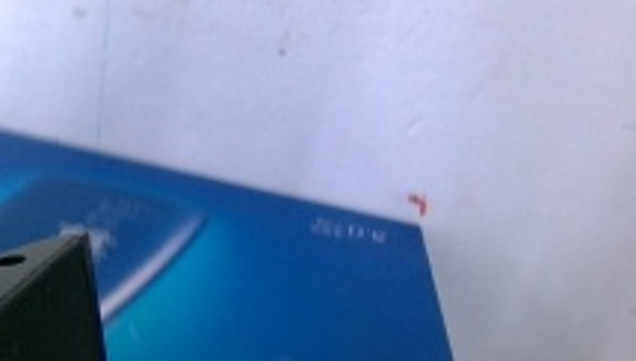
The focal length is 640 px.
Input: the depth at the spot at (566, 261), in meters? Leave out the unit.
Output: 0.307
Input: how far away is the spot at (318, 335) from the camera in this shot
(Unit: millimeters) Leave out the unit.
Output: 190
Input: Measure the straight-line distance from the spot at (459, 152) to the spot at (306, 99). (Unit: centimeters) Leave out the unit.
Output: 7.4
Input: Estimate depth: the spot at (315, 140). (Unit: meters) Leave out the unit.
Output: 0.296
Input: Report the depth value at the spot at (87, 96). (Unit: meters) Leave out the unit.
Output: 0.295
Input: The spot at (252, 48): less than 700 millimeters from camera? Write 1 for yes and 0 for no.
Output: 1
